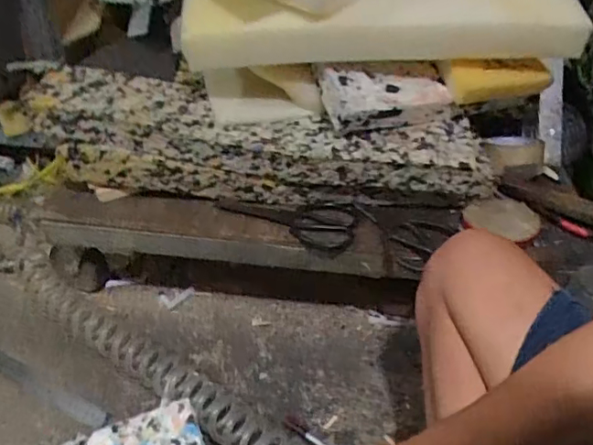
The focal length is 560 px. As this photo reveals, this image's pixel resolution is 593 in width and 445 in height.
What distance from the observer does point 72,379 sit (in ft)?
2.640

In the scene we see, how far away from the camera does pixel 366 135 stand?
0.796 m

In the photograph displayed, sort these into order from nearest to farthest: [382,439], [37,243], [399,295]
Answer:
[382,439] → [399,295] → [37,243]

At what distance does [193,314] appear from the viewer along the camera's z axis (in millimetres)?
910

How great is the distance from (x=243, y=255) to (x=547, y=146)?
21.64 inches

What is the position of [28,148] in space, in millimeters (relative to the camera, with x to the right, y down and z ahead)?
(-589, -162, 1225)

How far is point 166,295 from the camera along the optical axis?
3.100 feet

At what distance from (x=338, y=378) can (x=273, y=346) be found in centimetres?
11.3

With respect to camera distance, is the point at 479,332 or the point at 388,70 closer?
the point at 479,332

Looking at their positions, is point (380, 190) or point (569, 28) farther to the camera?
point (569, 28)

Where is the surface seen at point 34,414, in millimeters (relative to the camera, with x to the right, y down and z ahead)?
(-360, 263, 765)

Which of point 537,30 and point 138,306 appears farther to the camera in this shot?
point 537,30

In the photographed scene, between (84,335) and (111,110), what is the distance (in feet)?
1.121

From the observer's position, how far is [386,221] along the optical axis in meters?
0.814

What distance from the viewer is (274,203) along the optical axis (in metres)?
0.850

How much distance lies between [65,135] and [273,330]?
0.431 m

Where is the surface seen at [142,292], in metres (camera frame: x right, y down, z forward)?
(-0.262, 0.119, 0.946)

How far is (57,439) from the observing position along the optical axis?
0.734m

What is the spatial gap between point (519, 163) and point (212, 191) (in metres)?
0.482

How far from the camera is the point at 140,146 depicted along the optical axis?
0.800 meters

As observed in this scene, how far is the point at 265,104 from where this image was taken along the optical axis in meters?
0.818

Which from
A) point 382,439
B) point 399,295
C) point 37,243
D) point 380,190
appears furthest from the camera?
point 37,243

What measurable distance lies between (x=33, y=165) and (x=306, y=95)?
0.737 m
